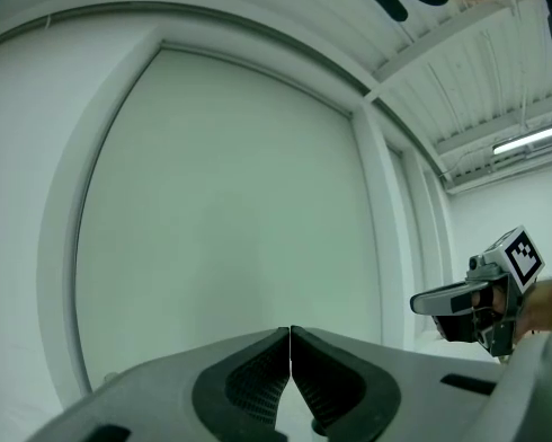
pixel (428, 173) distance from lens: 215.5 centimetres.
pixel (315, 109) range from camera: 116.3 centimetres.
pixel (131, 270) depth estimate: 43.2 centimetres.
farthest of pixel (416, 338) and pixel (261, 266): Pixel (416, 338).
